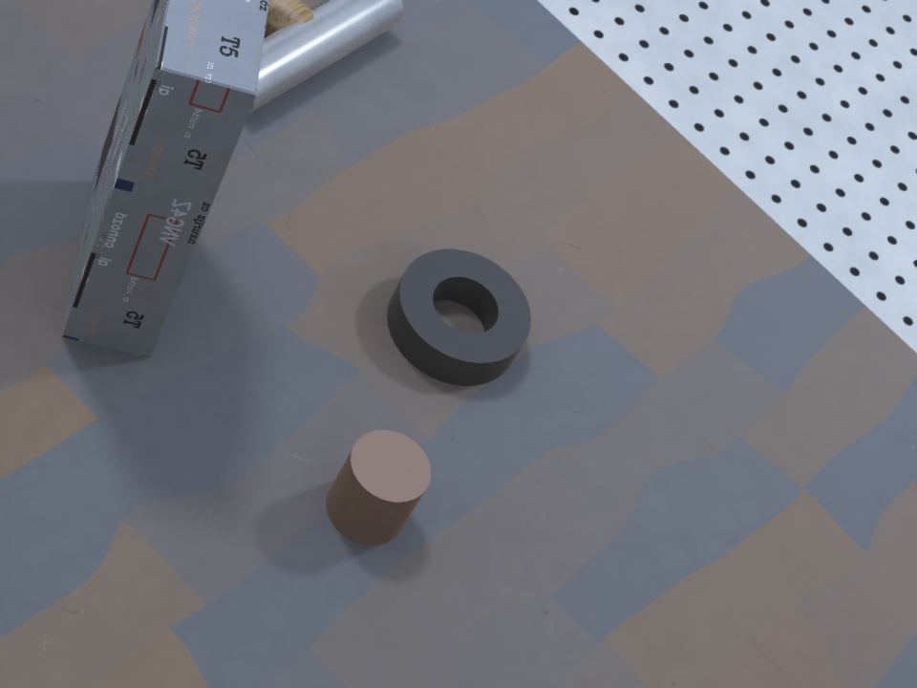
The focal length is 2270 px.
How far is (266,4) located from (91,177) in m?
0.188

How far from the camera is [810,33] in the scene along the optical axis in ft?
7.586

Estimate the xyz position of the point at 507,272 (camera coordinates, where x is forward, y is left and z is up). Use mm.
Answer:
(1061, -23, 33)

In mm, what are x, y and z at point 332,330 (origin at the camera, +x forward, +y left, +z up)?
(1031, 57, 6)

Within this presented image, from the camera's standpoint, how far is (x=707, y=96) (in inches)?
86.83

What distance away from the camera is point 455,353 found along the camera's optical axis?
1.023 m

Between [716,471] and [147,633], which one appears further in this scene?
[716,471]

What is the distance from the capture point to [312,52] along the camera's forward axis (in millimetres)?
1094

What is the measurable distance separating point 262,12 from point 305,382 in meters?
0.196

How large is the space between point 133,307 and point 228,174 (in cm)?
12.6

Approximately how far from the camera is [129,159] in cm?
88.5

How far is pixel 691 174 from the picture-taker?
1.168 m

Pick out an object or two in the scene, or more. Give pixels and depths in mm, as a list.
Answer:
- box [162,166]: 888 mm
- cylinder [377,487]: 944 mm

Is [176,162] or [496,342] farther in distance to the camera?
[496,342]

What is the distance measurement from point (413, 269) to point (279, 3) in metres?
0.160

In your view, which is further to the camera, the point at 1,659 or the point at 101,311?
the point at 101,311

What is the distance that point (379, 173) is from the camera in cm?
109.6

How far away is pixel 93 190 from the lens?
1011 millimetres
